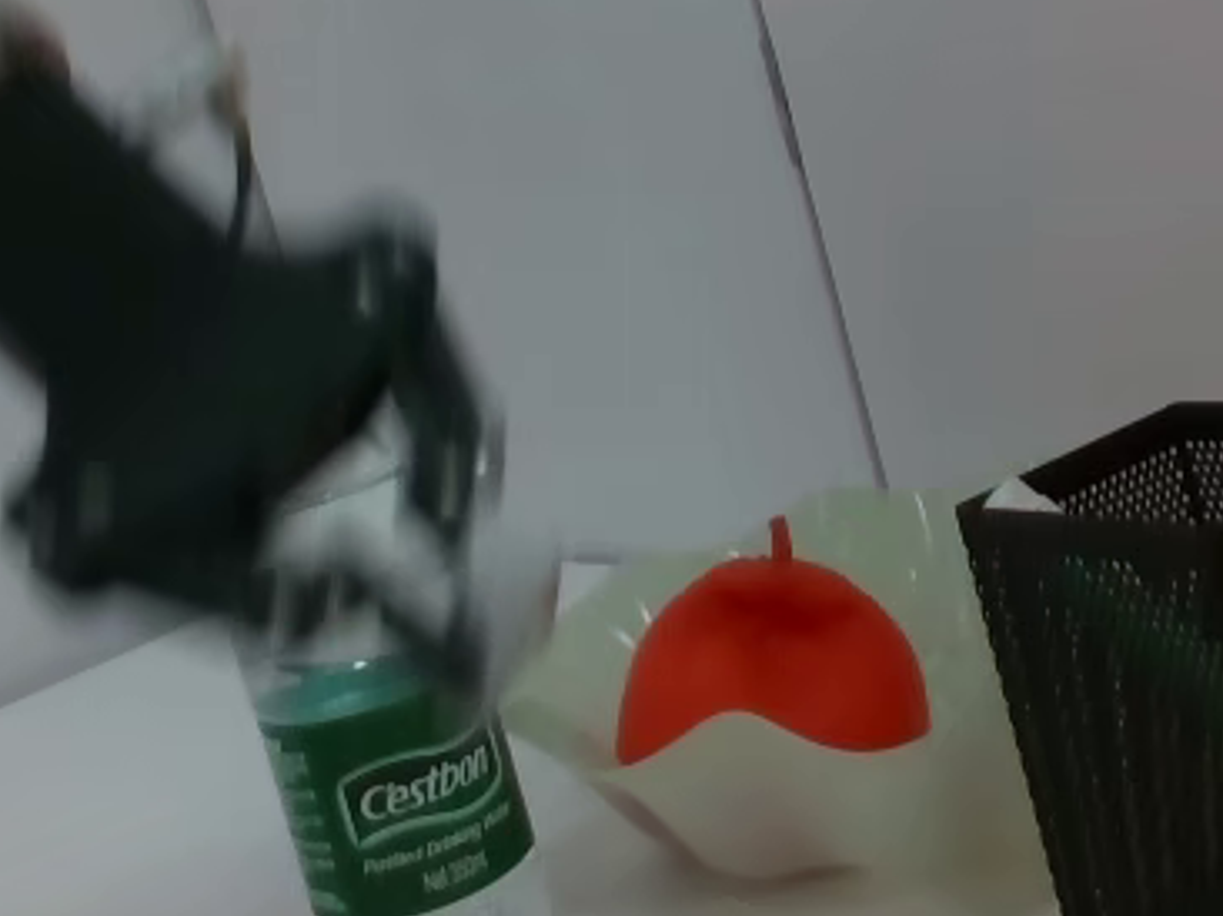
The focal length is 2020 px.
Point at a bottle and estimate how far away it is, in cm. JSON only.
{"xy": [399, 793], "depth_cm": 48.8}
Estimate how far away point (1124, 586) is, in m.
0.386
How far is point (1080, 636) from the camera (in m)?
0.400
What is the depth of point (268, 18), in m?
0.971
